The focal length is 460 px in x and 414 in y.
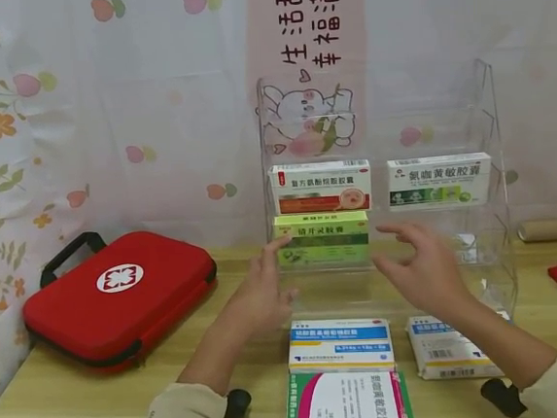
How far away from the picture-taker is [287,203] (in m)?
0.630

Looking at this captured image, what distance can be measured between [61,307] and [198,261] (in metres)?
0.196

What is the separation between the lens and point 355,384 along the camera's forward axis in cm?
53.2

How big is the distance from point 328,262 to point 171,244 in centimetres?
26.2

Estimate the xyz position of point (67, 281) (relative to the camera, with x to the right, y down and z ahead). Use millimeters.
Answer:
(-316, 119, 690)

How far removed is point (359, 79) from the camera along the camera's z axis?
0.638 m

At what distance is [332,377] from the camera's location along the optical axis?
541 millimetres

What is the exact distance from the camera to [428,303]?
0.479m

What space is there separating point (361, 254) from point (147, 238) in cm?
35.4

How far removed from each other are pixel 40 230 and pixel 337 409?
493 mm

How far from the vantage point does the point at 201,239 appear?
2.670 ft

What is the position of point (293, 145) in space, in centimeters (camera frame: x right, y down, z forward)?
(2.4, -11.0, 69.9)

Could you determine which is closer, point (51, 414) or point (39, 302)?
point (51, 414)

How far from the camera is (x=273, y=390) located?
55.1 cm

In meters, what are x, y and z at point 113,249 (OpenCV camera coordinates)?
(-0.270, 0.073, 0.750)

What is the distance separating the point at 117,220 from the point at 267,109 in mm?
341

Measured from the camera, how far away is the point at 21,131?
0.591 metres

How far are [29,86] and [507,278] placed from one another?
0.663 m

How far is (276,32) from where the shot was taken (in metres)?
0.600
